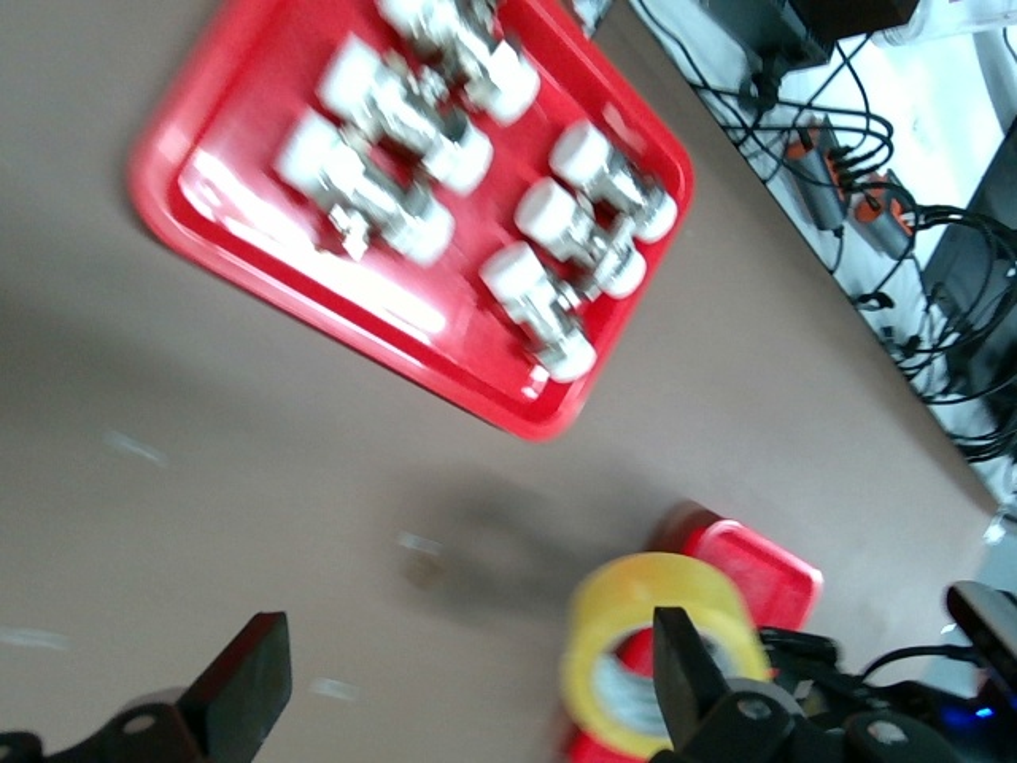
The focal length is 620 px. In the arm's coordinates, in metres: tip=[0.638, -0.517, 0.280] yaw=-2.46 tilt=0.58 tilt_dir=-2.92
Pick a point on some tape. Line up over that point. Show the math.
Tape: at (609, 700)
Where the gripper would land: (273, 363)
Gap right in the picture ≈ 0.134 m
Gap up in the picture ≈ -0.187 m
Picture right, in the arm's axes = (cos(yaw), sin(yaw)) = (cos(-2.46), sin(-2.46)) = (-0.777, -0.630)
Picture up, in the arm's axes = (-sin(yaw), cos(yaw)) = (0.630, -0.777)
Move = gap right × picture right + gap up × picture up = 0.134 × (-0.777, -0.630) + (-0.187) × (0.630, -0.777) = (-0.222, 0.061) m
Goal = tip + move = (0.638, -0.517) + (-0.222, 0.061) = (0.416, -0.456) m
Length of the move = √((-0.222)² + 0.061²) = 0.230 m
Lined up before the move (within 0.02 m)? 0.230 ≥ 0.02, so no
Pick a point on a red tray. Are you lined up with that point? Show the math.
Red tray: at (207, 189)
Where the gripper would land: (273, 363)
Gap right in the picture ≈ -0.021 m
Gap up in the picture ≈ 0.109 m
Picture right, in the arm's axes = (cos(yaw), sin(yaw)) = (cos(-2.46), sin(-2.46)) = (-0.777, -0.630)
Picture up, in the arm's axes = (-sin(yaw), cos(yaw)) = (0.630, -0.777)
Move = gap right × picture right + gap up × picture up = -0.021 × (-0.777, -0.630) + 0.109 × (0.630, -0.777) = (0.085, -0.071) m
Goal = tip + move = (0.638, -0.517) + (0.085, -0.071) = (0.723, -0.588) m
Length of the move = √(0.085² + (-0.071)²) = 0.111 m
Lined up (within 0.02 m)? 0.111 ≥ 0.02, so no
